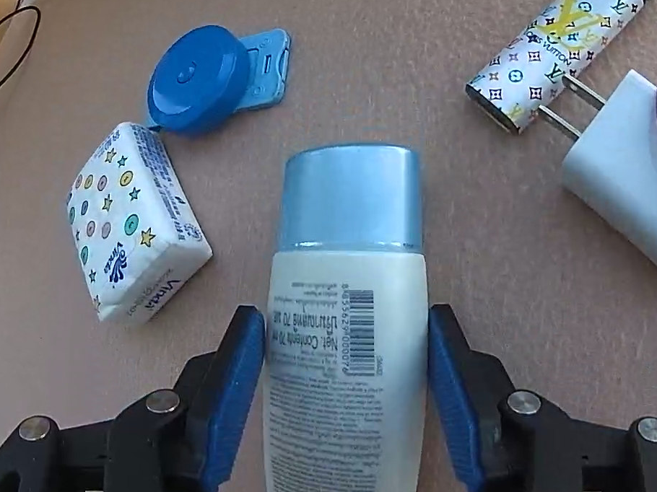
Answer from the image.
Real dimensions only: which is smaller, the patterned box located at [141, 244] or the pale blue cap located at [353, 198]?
The pale blue cap.

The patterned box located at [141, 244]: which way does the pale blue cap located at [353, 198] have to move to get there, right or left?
Left.

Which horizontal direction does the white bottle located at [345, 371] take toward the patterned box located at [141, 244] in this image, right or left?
Left.

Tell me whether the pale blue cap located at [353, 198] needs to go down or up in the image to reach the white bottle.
Down.

